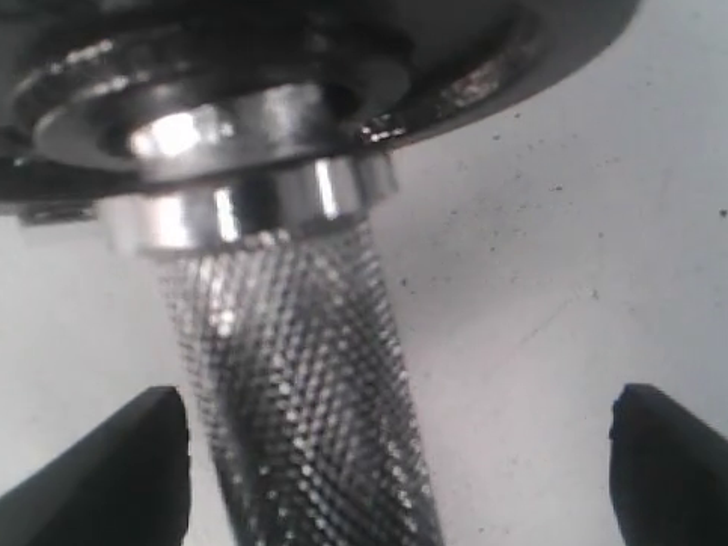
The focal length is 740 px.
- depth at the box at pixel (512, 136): Not in the image
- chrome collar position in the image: (246, 204)
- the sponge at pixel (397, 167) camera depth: Sponge not found
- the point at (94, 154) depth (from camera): 78 millimeters
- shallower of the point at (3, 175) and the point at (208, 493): The point at (3, 175)
